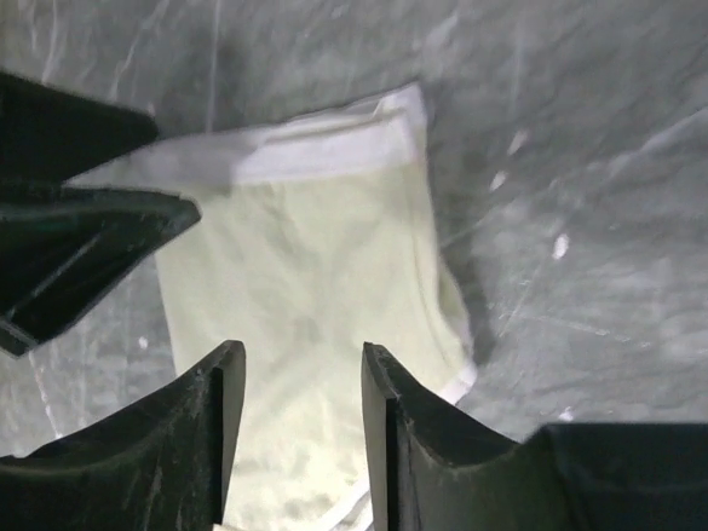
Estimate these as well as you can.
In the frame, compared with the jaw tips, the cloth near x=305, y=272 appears higher.
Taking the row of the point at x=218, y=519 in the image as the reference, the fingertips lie above it.
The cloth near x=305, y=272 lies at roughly 9.2 inches from the camera.
